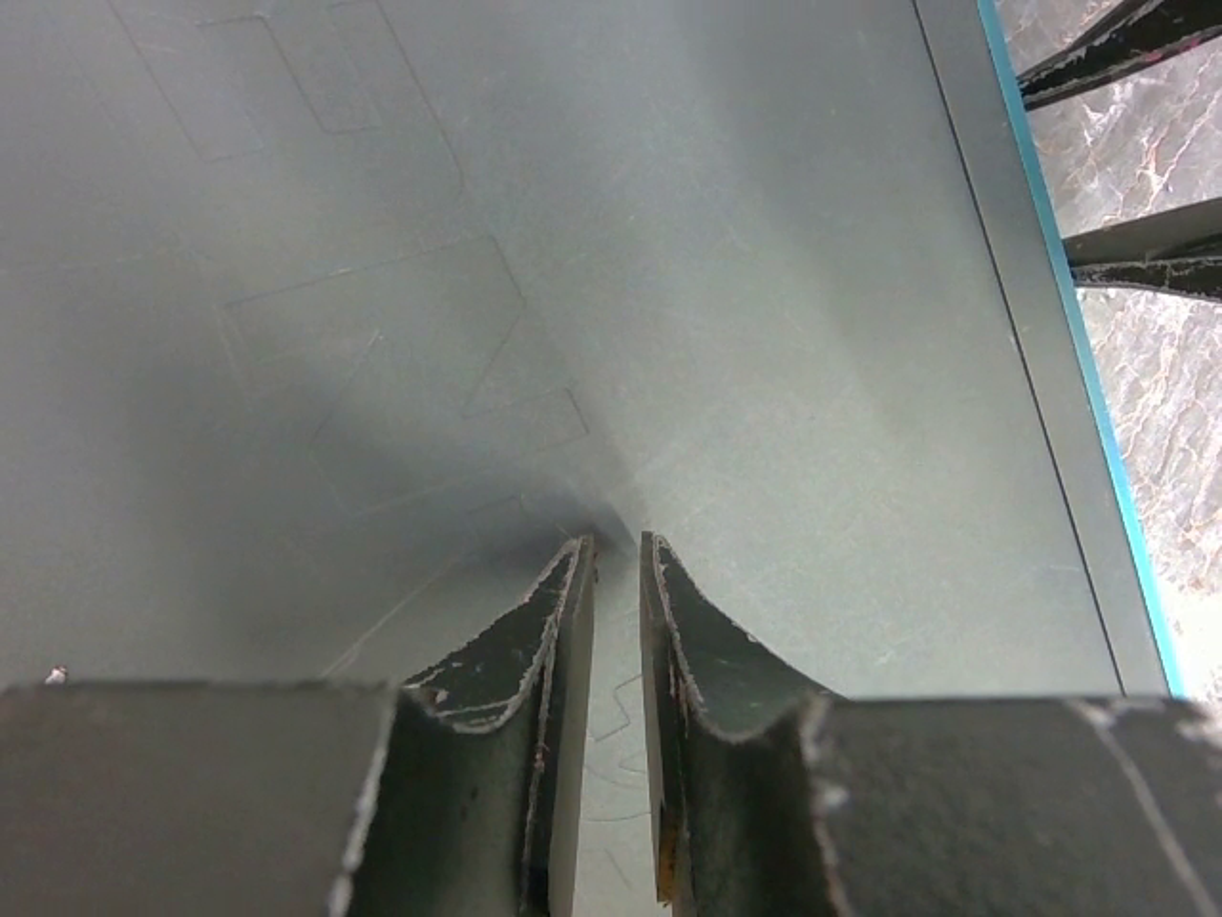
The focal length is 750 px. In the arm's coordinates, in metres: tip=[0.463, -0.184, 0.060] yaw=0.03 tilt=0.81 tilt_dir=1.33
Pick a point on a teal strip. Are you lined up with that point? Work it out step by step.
Teal strip: pixel (1075, 325)
Where the gripper would land if lowered straight down: (604, 547)
Offset right in the image ≈ 0.121 m
Offset up in the image ≈ 0.047 m
Image right, in the arm's axes = (cos(yaw), sin(yaw)) = (cos(0.03), sin(0.03)) = (1.000, 0.030)
Image up, in the arm's axes = (-sin(yaw), cos(yaw)) = (-0.030, 1.000)
Move = offset right × image right + offset up × image up = 0.121 × (1.000, 0.030) + 0.047 × (-0.030, 1.000) = (0.120, 0.051) m
Goal = tip + move = (0.463, -0.184) + (0.120, 0.051) = (0.583, -0.133) m
Length of the move = √(0.120² + 0.051²) = 0.130 m
Lined up (within 0.02 m)? 0.130 ≥ 0.02, so no
